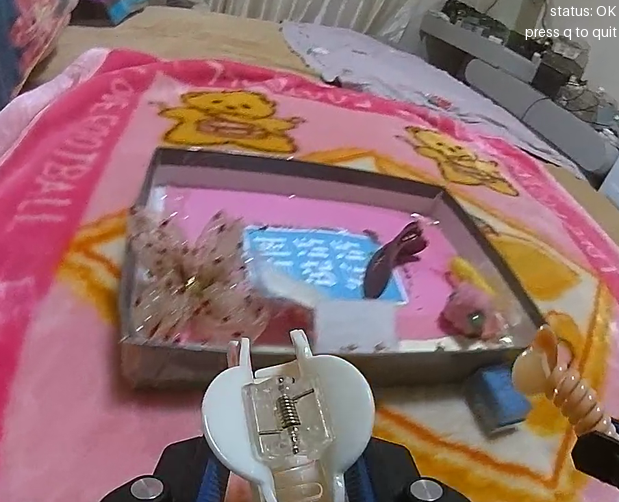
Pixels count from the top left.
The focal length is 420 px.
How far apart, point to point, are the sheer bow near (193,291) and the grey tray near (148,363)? 5.8 centimetres
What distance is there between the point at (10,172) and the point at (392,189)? 38.9 centimetres
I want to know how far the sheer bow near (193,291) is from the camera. 24.2 centimetres
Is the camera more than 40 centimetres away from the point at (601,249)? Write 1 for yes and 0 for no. 1
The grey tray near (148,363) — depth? 19.5 centimetres
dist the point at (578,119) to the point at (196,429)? 214.0 centimetres
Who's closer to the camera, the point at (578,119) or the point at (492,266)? the point at (492,266)
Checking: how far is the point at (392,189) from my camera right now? 43.9 centimetres
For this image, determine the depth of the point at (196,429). 19.6 centimetres
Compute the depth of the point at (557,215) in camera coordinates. 64.1 centimetres
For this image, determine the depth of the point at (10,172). 33.2 centimetres
